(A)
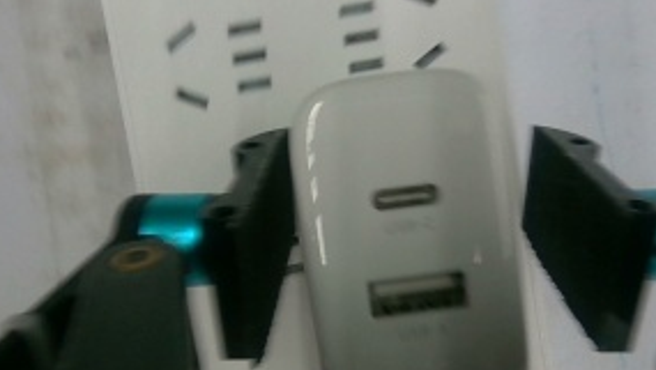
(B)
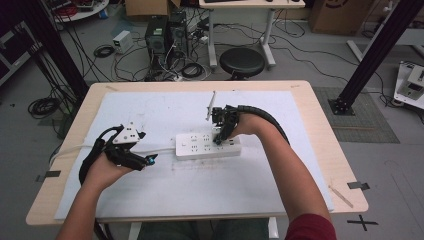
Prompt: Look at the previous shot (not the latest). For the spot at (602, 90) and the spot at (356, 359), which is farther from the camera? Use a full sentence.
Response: Comparing the spot at (356, 359) and the spot at (602, 90), the more distant object is the spot at (602, 90).

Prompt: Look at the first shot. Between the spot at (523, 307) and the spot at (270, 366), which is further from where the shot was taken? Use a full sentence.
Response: When the spot at (270, 366) and the spot at (523, 307) are compared by camera distance, the farther is the spot at (270, 366).

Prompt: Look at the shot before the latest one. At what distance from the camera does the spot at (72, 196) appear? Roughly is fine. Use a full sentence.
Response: The estimated depth of the spot at (72, 196) from the camera is 15 cm.

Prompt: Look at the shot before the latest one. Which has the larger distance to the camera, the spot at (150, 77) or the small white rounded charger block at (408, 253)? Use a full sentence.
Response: Between the spot at (150, 77) and the small white rounded charger block at (408, 253), the object deeper in the scene is the spot at (150, 77).

